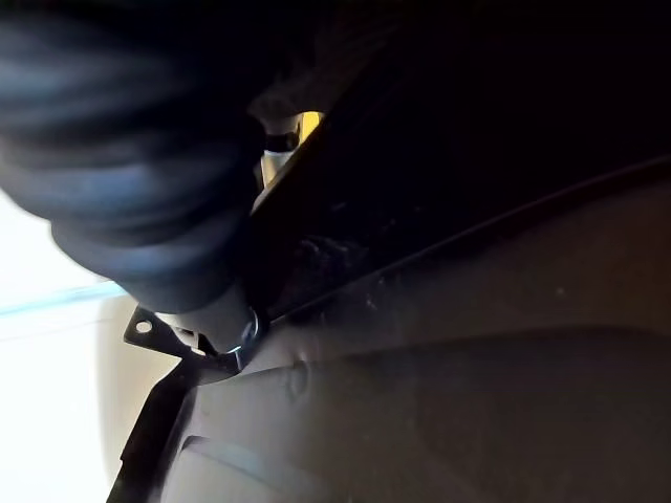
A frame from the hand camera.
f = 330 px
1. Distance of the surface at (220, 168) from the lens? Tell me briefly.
The surface at (220, 168) appears at a camera distance of 0.079 meters.
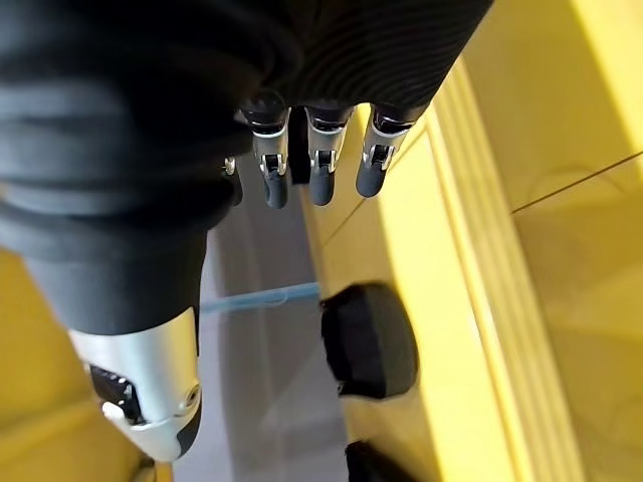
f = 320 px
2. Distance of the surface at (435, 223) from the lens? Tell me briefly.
The surface at (435, 223) appears at a camera distance of 0.238 meters.
